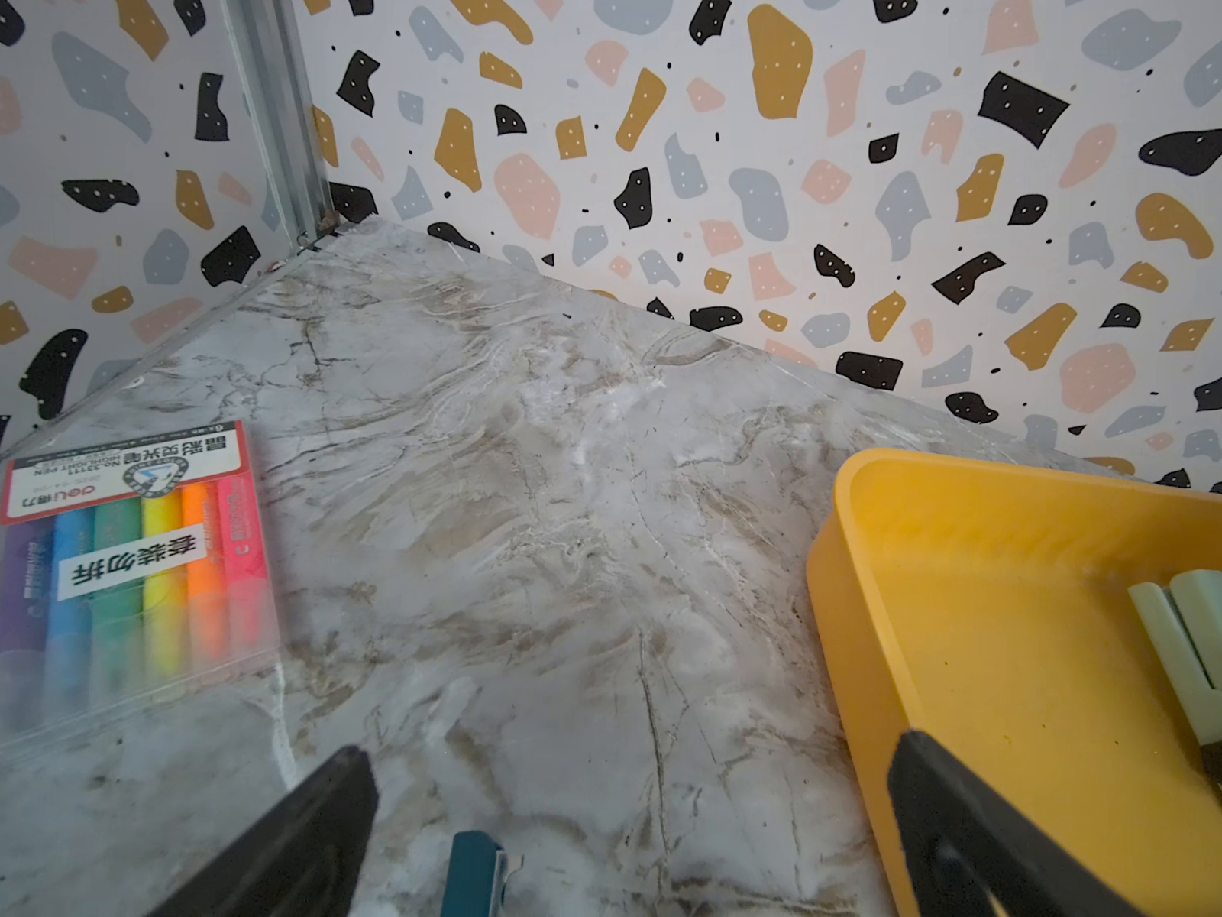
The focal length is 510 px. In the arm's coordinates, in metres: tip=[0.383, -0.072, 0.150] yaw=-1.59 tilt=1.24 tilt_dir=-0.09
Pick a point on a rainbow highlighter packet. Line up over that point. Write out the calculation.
Rainbow highlighter packet: pixel (128, 555)
Where the gripper would land: (545, 886)
Error right in the image ~ -0.190 m
Error up in the image ~ 0.100 m
Image right, in the arm's axes = (cos(yaw), sin(yaw)) = (cos(-1.59), sin(-1.59)) = (-0.019, -1.000)
Image up, in the arm's axes = (-sin(yaw), cos(yaw)) = (1.000, -0.019)
Move = error right * image right + error up * image up = -0.190 * (-0.019, -1.000) + 0.100 * (1.000, -0.019) = (0.104, 0.188) m
Goal = tip + move = (0.383, -0.072) + (0.104, 0.188) = (0.487, 0.116) m
Distance to move = sqrt(0.104**2 + 0.188**2) = 0.215 m
Already lined up (within 0.02 m)? 0.215 >= 0.02, so no
